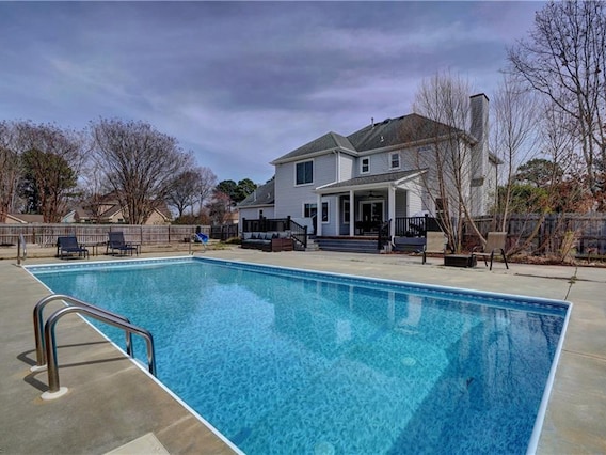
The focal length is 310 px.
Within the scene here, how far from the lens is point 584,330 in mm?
3872

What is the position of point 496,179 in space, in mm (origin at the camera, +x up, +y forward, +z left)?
(1907, 12250, -7807)

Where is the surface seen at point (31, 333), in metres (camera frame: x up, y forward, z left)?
(-1.28, 3.72, 3.26)

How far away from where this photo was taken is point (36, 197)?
27849 mm

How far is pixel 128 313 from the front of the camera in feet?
19.8

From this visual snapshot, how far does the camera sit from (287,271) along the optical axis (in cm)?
1042

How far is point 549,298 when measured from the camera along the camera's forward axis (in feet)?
18.3

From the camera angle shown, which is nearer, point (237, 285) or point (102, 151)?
point (237, 285)

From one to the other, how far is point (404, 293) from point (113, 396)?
633cm

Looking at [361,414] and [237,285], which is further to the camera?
[237,285]

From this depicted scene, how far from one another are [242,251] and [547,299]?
46.9 ft

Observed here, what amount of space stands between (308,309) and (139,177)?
2349 cm

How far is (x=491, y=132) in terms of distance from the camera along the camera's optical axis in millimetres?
11997

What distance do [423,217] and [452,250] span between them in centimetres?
273

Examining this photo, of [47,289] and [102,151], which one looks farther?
[102,151]

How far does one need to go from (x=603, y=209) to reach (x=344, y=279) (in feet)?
37.9

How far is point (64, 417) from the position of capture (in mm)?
2070

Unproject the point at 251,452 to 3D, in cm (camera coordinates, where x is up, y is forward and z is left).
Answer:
(-181, 247, 41)

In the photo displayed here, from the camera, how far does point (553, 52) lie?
15.4m

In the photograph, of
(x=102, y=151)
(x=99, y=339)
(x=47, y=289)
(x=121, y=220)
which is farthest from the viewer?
(x=121, y=220)

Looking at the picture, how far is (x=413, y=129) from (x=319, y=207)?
736 cm

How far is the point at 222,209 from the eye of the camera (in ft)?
152

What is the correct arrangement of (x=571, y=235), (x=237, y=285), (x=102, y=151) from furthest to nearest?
(x=102, y=151), (x=571, y=235), (x=237, y=285)
